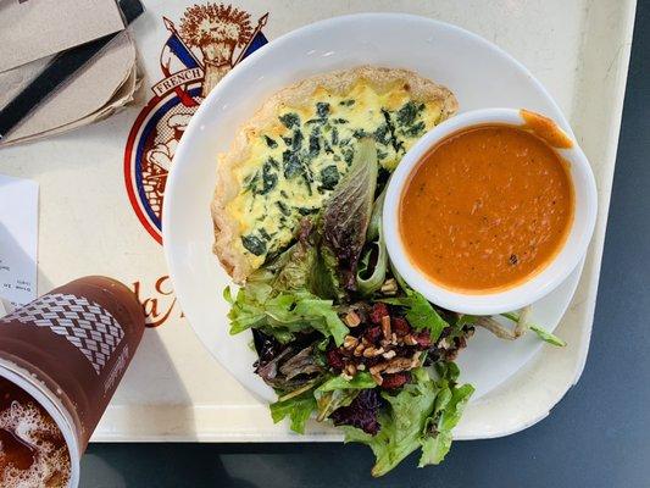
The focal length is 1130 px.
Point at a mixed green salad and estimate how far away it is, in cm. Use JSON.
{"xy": [359, 332], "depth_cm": 63.8}
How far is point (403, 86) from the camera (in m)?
0.644
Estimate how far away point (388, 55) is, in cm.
65.5
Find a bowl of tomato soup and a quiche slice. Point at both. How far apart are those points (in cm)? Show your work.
Bowl of tomato soup: pixel (490, 211), depth ~ 60.9 cm
Quiche slice: pixel (314, 154), depth ~ 63.9 cm
Offset across the image ~ 10.1 cm
Depth offset = 63.9 - 60.9 = 3.0 cm
Total distance = sqrt(offset across the image**2 + depth offset**2) = sqrt(10.1**2 + 3.0**2) = 10.5 cm
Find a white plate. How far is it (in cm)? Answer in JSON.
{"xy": [294, 65], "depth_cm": 65.0}
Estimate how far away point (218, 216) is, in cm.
64.6
